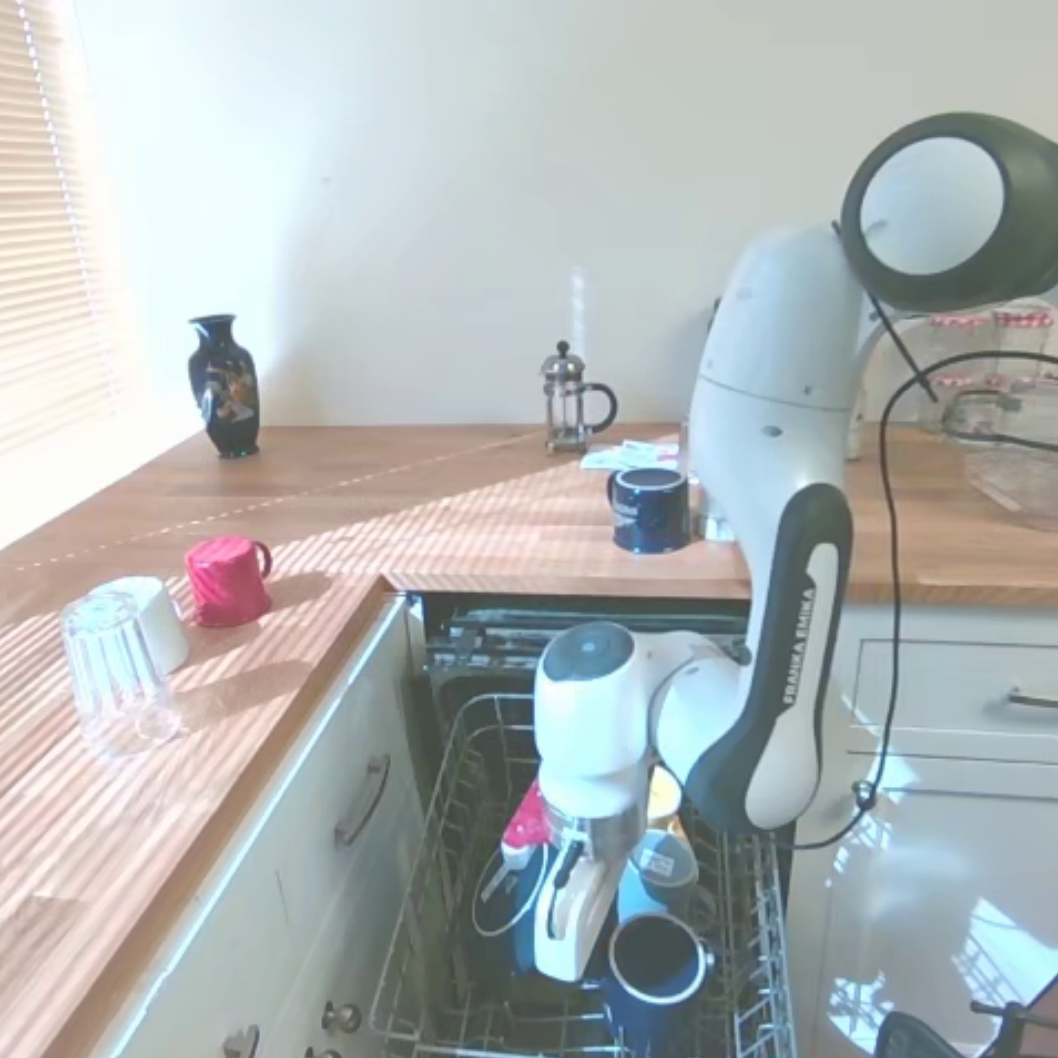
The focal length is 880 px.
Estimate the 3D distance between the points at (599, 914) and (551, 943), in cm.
6.4
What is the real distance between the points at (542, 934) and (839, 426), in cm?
43.2
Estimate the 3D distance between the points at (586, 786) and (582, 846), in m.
0.057
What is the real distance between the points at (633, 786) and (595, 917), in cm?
11.8
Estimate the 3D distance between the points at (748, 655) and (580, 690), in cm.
14.1
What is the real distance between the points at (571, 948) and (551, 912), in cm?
3.9
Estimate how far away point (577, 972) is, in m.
0.675
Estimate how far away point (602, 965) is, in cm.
77.8
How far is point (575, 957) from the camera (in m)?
0.666
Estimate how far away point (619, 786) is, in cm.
67.2
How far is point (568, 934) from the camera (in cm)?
65.9
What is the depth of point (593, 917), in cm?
69.8
